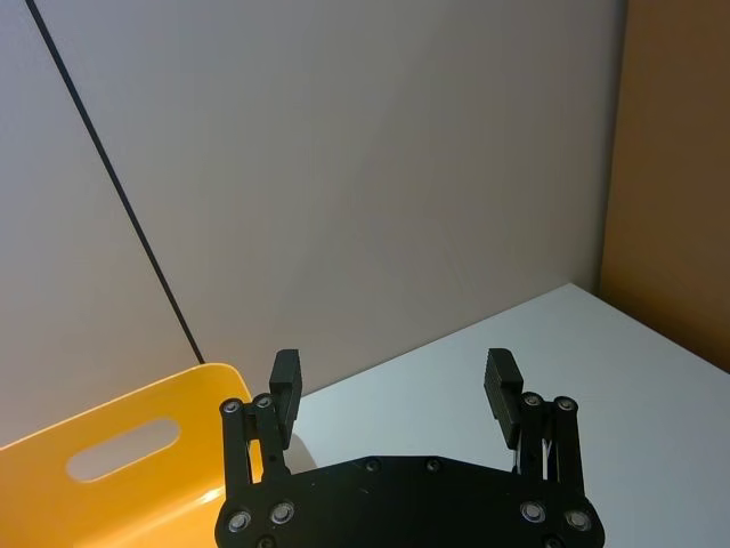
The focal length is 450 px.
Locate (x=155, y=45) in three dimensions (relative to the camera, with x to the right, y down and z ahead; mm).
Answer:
(-139, -150, 291)

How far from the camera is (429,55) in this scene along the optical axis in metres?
0.361

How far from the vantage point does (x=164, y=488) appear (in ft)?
1.202

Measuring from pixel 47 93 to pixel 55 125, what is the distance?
0.064 ft

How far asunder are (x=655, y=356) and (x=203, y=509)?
1.444 feet

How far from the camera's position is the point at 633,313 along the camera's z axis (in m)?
0.515

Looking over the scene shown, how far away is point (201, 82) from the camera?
31.0cm

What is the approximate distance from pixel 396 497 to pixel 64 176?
12.29 inches

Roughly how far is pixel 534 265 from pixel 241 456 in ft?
1.468

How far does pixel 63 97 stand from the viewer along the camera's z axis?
0.935 feet

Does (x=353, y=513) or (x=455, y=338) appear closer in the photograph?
(x=353, y=513)

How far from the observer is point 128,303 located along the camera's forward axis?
0.357 meters

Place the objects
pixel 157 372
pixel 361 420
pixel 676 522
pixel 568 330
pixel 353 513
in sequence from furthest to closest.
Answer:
pixel 568 330 > pixel 361 420 > pixel 157 372 > pixel 676 522 > pixel 353 513

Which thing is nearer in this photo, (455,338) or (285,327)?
(285,327)

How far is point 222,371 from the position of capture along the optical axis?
0.345 metres

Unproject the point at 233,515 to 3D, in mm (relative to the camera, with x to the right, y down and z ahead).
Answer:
(-33, 60, 111)

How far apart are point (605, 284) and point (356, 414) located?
34.5 cm

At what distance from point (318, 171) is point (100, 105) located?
0.158 metres

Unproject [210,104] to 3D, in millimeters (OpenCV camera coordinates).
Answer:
(-112, -121, 318)

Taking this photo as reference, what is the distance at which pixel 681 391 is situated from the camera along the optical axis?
39.8cm

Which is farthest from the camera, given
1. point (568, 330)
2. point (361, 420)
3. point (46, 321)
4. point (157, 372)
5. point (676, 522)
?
point (568, 330)

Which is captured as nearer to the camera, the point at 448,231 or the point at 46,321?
the point at 46,321

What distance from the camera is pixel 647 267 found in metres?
0.475
